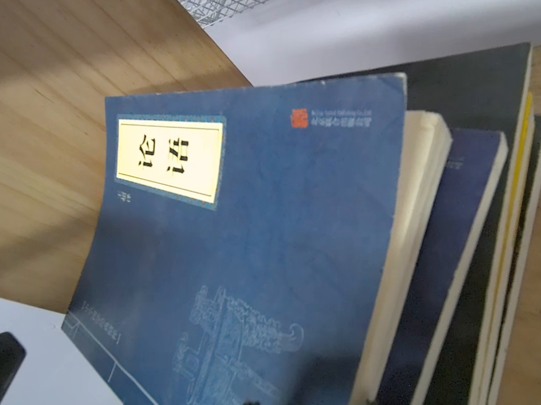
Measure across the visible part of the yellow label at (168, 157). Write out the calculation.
Physical size ≈ 3.2 cm
Endpoints: (167, 191), (171, 121)
Size in pixels = sqrt((171 - 167)^2 + (191 - 121)^2) = 70 px
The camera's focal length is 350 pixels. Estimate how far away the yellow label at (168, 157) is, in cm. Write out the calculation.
Depth = focal length * physical size / size in pixels = 350 * 3.2 / 70 = 16.0 cm
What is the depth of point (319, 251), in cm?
10.3
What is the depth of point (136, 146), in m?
0.19
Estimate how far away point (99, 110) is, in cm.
20.7
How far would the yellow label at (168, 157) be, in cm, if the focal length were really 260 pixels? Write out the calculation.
Depth = focal length * physical size / size in pixels = 260 * 3.2 / 70 = 11.9 cm
